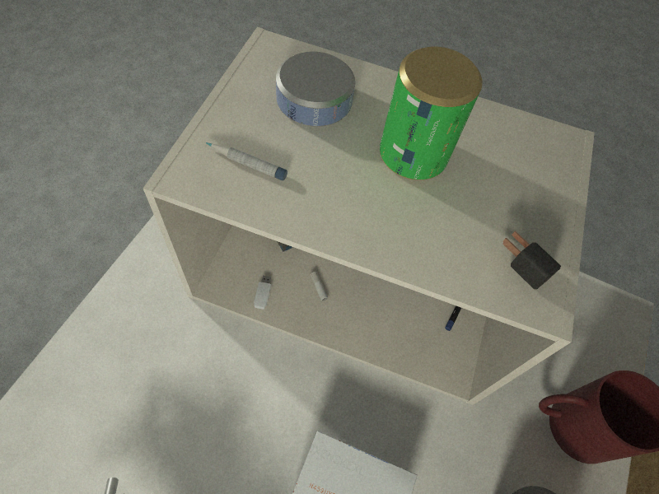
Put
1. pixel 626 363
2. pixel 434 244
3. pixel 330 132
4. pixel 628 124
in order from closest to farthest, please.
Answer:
pixel 434 244, pixel 330 132, pixel 626 363, pixel 628 124

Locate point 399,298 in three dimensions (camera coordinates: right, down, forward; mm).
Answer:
(101, 75, 712)

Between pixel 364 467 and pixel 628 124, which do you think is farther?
pixel 628 124

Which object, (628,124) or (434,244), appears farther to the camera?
(628,124)

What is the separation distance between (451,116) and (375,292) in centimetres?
34.2

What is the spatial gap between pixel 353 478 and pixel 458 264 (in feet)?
0.851

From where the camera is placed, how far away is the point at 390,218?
48.0 cm

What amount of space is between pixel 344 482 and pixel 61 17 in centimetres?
260.9

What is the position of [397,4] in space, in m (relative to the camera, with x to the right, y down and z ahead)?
(0.361, -1.290, 2.609)

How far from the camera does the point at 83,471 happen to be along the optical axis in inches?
22.75

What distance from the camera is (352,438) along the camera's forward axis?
621 mm

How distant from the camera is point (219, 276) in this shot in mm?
706

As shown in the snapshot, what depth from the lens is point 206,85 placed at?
220.1cm

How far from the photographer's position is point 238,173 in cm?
49.2

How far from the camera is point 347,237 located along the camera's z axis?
465 millimetres

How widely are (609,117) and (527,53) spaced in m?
0.519

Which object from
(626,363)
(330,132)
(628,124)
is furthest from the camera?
(628,124)

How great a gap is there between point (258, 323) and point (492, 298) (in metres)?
0.350

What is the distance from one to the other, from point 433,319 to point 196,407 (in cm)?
34.2

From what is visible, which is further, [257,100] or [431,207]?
[257,100]

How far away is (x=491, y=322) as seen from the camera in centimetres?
67.2

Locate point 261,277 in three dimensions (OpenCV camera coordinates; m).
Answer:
(-0.098, 0.044, 0.711)

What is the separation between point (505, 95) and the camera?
233.0 centimetres
